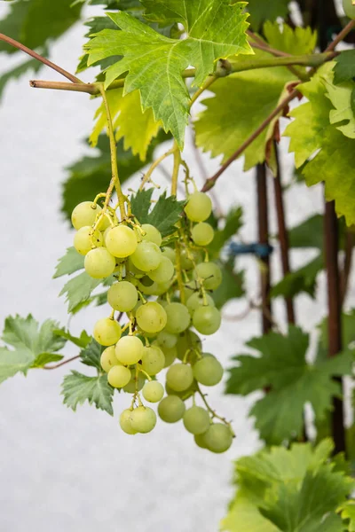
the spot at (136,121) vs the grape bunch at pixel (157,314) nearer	The grape bunch at pixel (157,314).
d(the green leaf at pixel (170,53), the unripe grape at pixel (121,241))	5 inches.
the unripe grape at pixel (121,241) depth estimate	22 inches.
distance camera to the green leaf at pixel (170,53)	23 inches.
